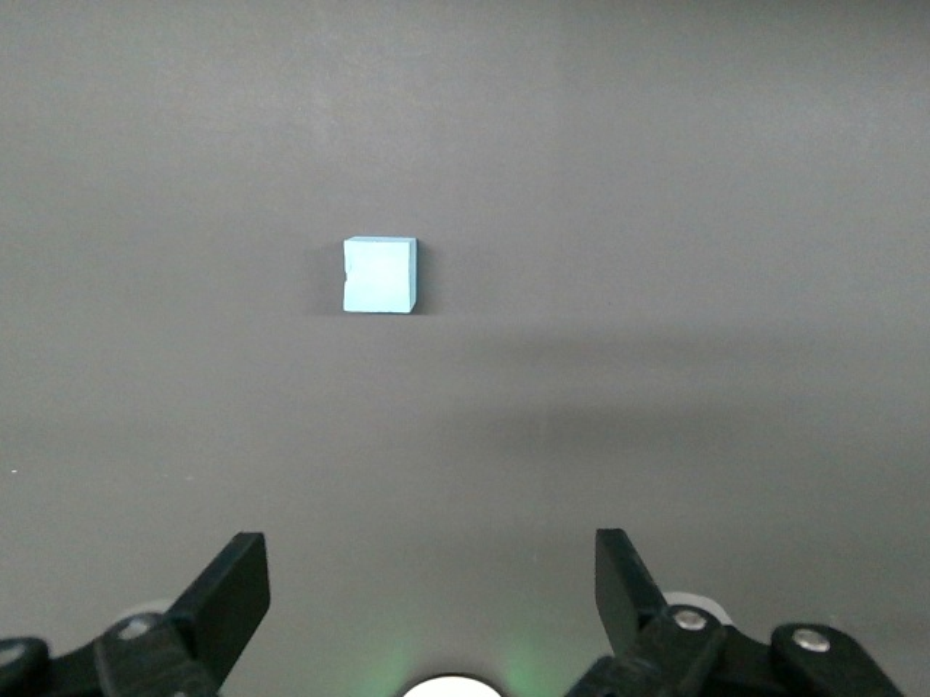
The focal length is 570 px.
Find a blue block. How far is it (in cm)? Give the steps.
Pixel: (379, 262)
Endpoints: (379, 311), (381, 237)
Size in pixels = √((381 − 379)² + (311 − 237)²) = 74 px
Physical size ≈ 6.4 cm
Depth = focal length × physical size / size in pixels = 570 × 6.4 / 74 = 49.3 cm
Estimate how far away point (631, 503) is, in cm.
60.7
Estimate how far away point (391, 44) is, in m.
0.492
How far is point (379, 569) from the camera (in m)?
0.628
